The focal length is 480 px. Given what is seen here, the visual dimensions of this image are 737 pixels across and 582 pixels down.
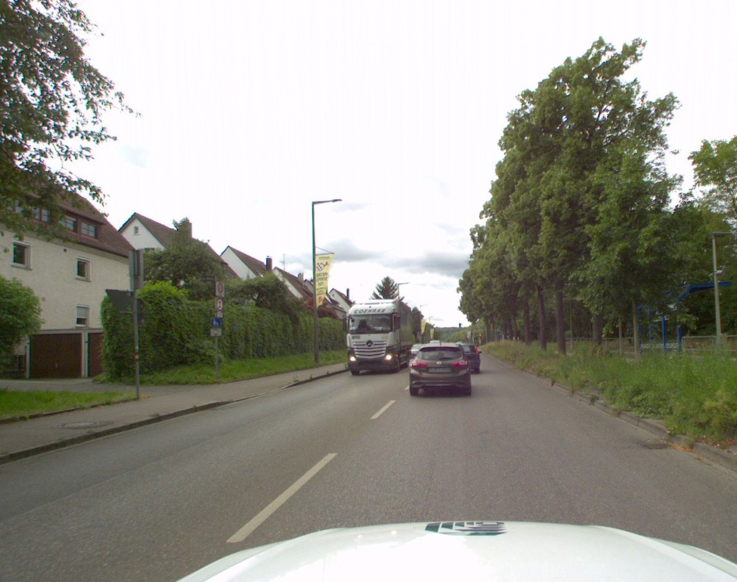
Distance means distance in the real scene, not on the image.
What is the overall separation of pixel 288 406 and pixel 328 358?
81.2 feet

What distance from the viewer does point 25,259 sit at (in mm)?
29234

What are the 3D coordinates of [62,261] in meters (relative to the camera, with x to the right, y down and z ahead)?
(-16.79, -1.46, 31.41)

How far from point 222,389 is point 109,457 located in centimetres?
1085

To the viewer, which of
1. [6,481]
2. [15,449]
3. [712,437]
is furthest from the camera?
[15,449]

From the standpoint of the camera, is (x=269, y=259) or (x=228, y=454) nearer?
(x=228, y=454)

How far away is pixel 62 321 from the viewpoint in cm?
3090

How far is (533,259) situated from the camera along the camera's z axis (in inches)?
866

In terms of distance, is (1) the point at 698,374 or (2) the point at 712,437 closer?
(2) the point at 712,437

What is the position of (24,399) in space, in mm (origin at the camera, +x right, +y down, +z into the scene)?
(-7981, 2631, 13058)

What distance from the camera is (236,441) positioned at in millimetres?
8338

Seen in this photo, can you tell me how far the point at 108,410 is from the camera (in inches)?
508

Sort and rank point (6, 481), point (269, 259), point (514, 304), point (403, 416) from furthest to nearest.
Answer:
point (269, 259), point (514, 304), point (403, 416), point (6, 481)

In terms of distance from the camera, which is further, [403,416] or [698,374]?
[403,416]

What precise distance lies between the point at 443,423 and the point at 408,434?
1.13 meters

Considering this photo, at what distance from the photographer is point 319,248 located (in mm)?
34098

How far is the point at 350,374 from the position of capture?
26.1 m

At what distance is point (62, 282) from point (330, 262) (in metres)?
14.8

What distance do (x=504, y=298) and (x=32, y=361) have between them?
30259 millimetres

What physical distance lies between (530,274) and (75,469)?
21201 mm

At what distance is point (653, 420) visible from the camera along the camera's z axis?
7.33 m

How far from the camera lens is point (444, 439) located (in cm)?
721

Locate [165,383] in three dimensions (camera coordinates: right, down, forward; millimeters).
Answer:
(-7623, 3600, 20282)
